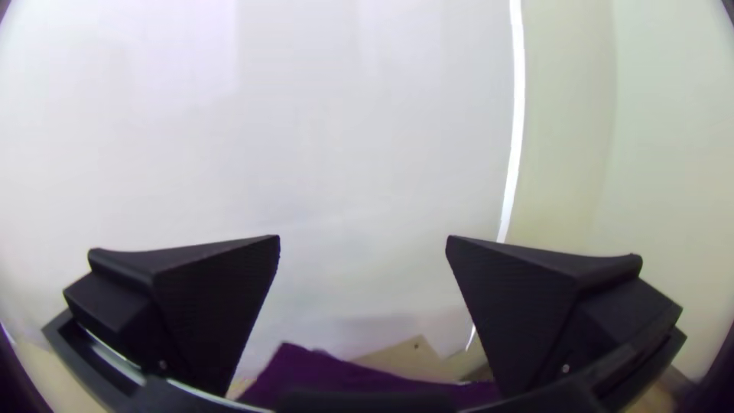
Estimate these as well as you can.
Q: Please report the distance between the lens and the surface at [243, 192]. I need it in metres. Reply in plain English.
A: The distance between the lens and the surface at [243, 192] is 0.310 metres.
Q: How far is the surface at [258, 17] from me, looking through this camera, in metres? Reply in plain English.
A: Measured from the camera, the surface at [258, 17] is 0.253 metres away.
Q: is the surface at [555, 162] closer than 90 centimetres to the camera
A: Yep
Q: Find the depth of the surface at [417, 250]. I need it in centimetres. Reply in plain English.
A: Measured from the camera, the surface at [417, 250] is 45.1 centimetres away.
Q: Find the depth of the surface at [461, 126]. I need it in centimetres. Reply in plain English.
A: Seen from the camera, the surface at [461, 126] lies at a depth of 41.1 centimetres.
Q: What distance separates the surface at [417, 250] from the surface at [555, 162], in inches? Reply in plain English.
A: The distance separating the surface at [417, 250] and the surface at [555, 162] is roughly 12.9 inches.
